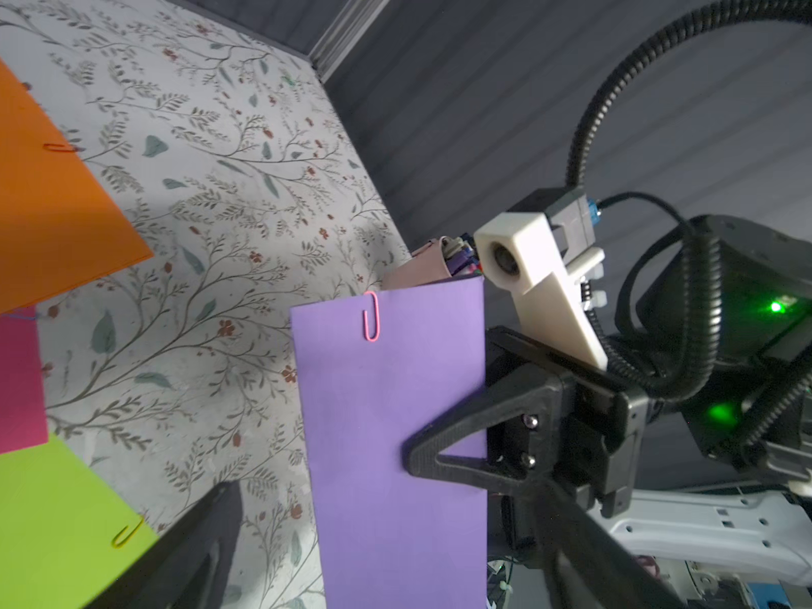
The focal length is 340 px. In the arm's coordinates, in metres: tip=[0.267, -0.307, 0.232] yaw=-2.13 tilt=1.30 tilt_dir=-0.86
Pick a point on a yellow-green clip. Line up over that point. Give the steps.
Yellow-green clip: pixel (126, 534)
Going straight down, the gripper lands at: (122, 560)
Offset right in the picture ≈ -0.003 m
Offset up in the picture ≈ 0.012 m
Picture right, in the arm's axes = (cos(yaw), sin(yaw)) = (cos(-2.13), sin(-2.13)) = (-0.531, -0.848)
Picture up, in the arm's axes = (-sin(yaw), cos(yaw)) = (0.848, -0.531)
Move = offset right × picture right + offset up × picture up = -0.003 × (-0.531, -0.848) + 0.012 × (0.848, -0.531) = (0.012, -0.004) m
Goal = tip + move = (0.267, -0.307) + (0.012, -0.004) = (0.279, -0.311) m
Length of the move = √(0.012² + (-0.004)²) = 0.013 m
Lined up before the move (within 0.02 m)? 0.013 < 0.02, so yes
